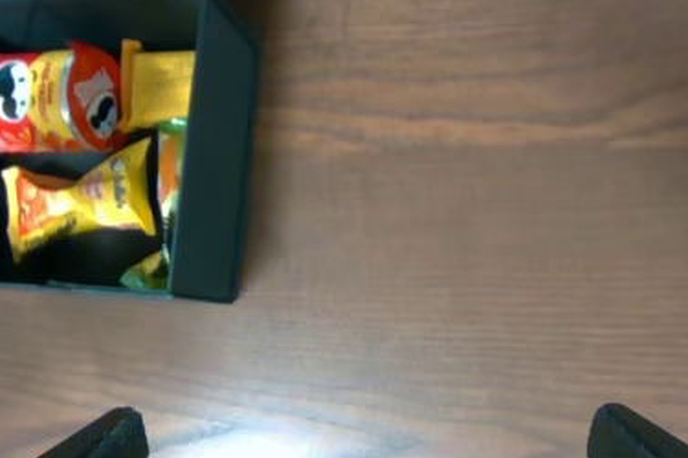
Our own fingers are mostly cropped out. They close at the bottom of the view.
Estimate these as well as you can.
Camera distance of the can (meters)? 0.366 meters.
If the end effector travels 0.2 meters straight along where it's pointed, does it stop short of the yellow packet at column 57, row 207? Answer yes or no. Yes.
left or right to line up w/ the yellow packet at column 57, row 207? Left.
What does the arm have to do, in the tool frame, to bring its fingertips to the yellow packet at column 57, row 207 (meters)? Left: 0.196 meters, down: 0.072 meters, forward: 0.280 meters.
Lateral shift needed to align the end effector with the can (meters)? Left: 0.211 meters.
